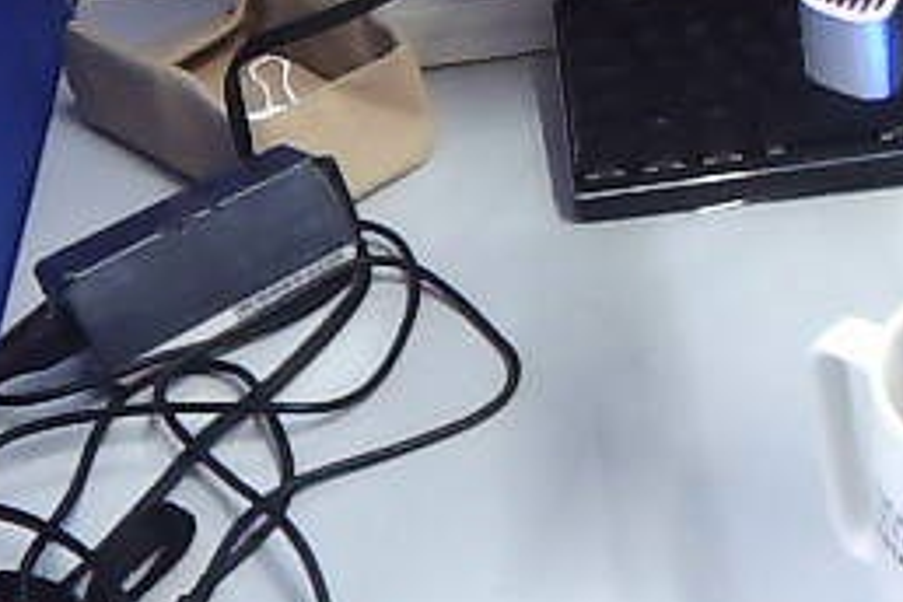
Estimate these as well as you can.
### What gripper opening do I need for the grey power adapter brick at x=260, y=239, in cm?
4.5 cm

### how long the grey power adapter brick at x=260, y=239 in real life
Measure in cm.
I'd say 11.0 cm.

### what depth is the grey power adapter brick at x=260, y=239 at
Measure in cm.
59.6 cm.

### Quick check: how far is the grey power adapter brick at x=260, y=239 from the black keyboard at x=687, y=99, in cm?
I'd say 18.2 cm.

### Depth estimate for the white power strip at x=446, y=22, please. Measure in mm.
720 mm.

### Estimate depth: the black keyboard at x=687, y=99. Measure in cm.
65.1 cm or so.

